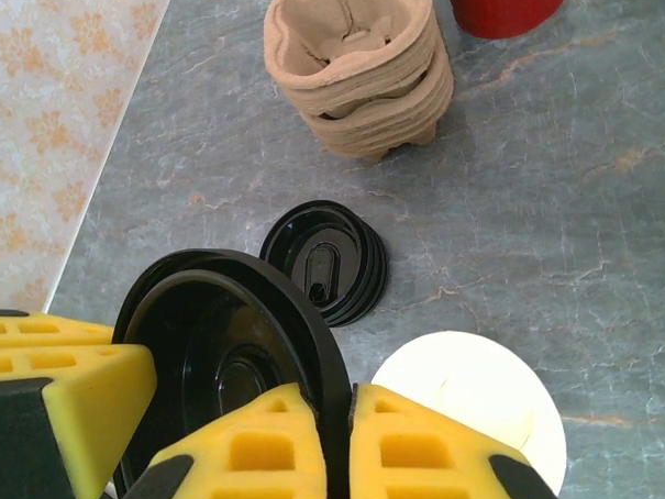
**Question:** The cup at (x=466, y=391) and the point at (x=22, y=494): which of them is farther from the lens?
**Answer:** the cup at (x=466, y=391)

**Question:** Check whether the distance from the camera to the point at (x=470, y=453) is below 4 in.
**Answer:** yep

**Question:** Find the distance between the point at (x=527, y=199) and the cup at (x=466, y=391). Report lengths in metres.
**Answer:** 0.172 m

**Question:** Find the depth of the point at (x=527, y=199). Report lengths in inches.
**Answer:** 12.1 in

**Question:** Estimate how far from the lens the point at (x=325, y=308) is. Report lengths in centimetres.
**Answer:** 28.7 cm

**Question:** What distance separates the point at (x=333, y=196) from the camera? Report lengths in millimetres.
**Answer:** 377 mm

